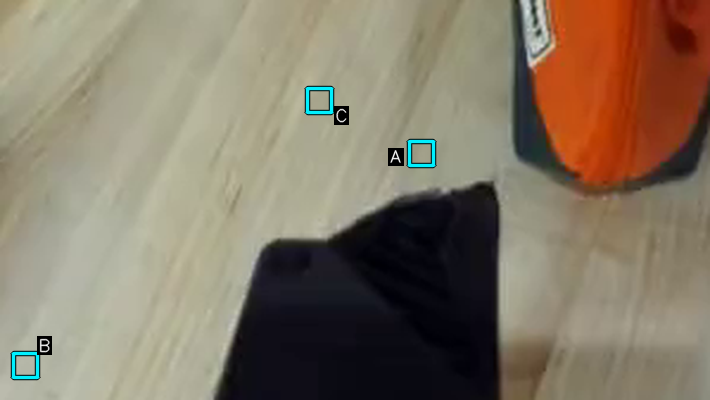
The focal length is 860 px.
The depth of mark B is 15in.
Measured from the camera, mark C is 15in away.
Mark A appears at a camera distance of 15in.
